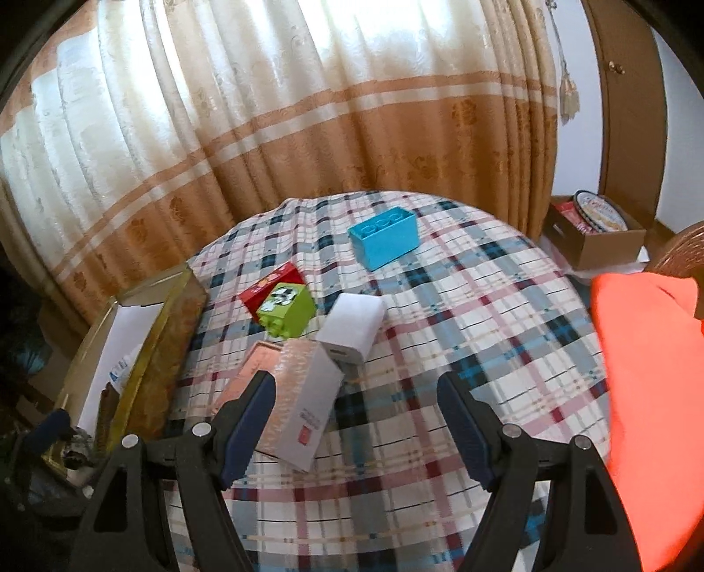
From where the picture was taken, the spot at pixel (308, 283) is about 27.7 cm away.
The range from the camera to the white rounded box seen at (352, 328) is 19.4 cm.
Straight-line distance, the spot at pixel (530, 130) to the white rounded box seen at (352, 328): 73.5 cm.
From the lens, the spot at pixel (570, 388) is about 12.4 cm away.
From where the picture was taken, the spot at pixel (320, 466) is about 14.6 cm away.
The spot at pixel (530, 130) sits 49.4 cm from the camera.
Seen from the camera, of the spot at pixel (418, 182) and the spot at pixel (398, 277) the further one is the spot at pixel (418, 182).
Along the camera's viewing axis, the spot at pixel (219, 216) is 58.2 cm out.
